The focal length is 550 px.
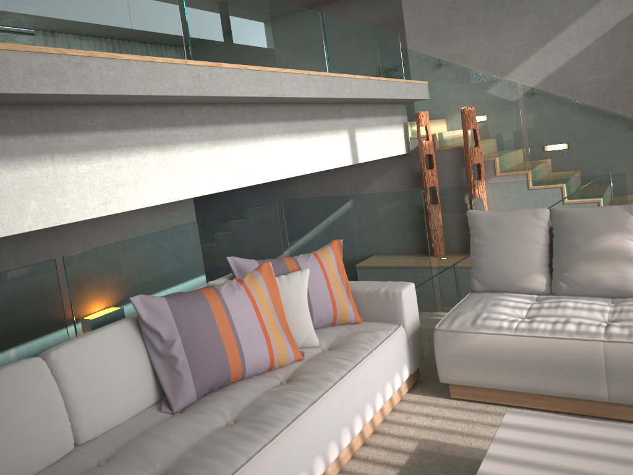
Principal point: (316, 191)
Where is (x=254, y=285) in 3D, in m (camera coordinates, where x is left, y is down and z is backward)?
(0.30, 0.45, -2.60)

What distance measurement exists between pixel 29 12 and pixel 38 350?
5.81ft

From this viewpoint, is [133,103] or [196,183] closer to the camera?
[133,103]

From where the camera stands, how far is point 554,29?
21.9ft

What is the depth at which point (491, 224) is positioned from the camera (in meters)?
3.29

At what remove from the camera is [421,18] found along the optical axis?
7521 millimetres

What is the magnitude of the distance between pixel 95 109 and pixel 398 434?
221 cm

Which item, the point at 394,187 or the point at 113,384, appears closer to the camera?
the point at 113,384

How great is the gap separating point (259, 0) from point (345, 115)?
1.50 m

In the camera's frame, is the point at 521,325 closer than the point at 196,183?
Yes

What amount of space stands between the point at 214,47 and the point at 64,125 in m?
1.17

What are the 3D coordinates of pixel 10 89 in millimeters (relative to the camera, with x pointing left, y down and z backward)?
(1207, -403, -2152)

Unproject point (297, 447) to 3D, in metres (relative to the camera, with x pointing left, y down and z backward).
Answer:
(0.07, 0.95, -2.03)

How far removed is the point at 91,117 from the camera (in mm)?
2791

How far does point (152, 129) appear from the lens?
10.3 ft

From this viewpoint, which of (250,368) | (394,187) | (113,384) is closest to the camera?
(113,384)

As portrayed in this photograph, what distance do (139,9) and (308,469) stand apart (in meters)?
2.44

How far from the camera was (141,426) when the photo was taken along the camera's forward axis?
2193 mm

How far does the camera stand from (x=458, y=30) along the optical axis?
7284 millimetres

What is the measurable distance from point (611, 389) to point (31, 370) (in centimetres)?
239

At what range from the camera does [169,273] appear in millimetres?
3810

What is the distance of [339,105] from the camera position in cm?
499

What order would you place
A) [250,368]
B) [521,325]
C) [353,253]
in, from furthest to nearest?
[353,253], [521,325], [250,368]
